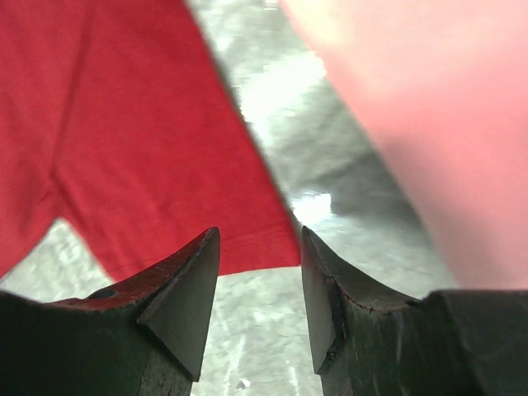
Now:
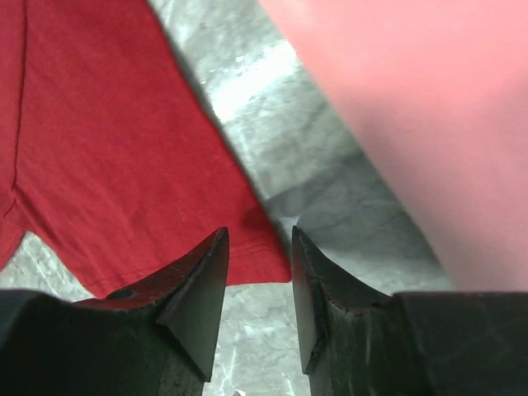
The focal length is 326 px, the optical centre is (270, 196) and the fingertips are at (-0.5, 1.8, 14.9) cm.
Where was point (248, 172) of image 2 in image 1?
[269, 165]
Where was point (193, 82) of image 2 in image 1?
[226, 85]
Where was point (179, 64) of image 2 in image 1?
[216, 70]
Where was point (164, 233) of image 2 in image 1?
[188, 221]
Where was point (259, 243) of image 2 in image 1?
[274, 230]
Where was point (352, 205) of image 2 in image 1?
[360, 196]
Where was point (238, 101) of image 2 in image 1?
[264, 103]
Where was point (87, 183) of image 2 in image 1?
[121, 173]
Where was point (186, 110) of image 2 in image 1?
[218, 108]
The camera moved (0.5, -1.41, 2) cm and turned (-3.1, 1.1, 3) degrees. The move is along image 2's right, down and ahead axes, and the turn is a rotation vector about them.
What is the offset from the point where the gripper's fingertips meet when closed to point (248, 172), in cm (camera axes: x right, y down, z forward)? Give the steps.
Same point in image 1: (269, 165)
Lens distortion: small
Without the rotation = (269, 165) rotated by (3.1, -1.1, -3) degrees = (261, 147)
Shift in y = 147 - 172 = -25 px
Pixels from centre = 147 - 196 = -49 px
Depth = (focal length * move down - pixels from centre * move ahead) / shift = (326 * (-1.41) - (-49) * 2) / (-25) = (-459.66 - (-98)) / (-25) = -361.66 / (-25) = 14.5 cm
Right of the camera = (x - centre x) * depth / focal length = (248 - 270) * 14.5 / 326 = -1.0 cm
Down from the camera = (y - centre y) * depth / focal length = (172 - 196) * 14.5 / 326 = -1.1 cm
From the fingertips = (right, down, depth) - fingertips = (-1.0, -1.1, 14.5) - (-0.5, 1.8, 14.9) = (-0.5, -2.9, -0.4) cm
Between the fingers? no
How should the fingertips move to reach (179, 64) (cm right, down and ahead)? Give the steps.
Same point in image 1: (216, 70)
Lens distortion: small
Without the rotation = (216, 70) rotated by (3.1, -1.1, -3) degrees = (201, 52)
Shift in x = 201 - 179 = 22 px
Pixels from centre = 201 - 270 = -69 px
Depth = (focal length * move right - pixels from centre * move ahead) / shift = (326 * 0.5 - (-69) * 2) / 22 = (163 - (-138)) / 22 = 301 / 22 = 13.7 cm
Right of the camera = (x - centre x) * depth / focal length = (179 - 270) * 13.7 / 326 = -3.8 cm
Down from the camera = (y - centre y) * depth / focal length = (64 - 196) * 13.7 / 326 = -5.5 cm
From the fingertips = (right, down, depth) - fingertips = (-3.8, -5.5, 13.7) - (-0.5, 1.8, 14.9) = (-3.3, -7.3, -1.2) cm
Between the fingers? no
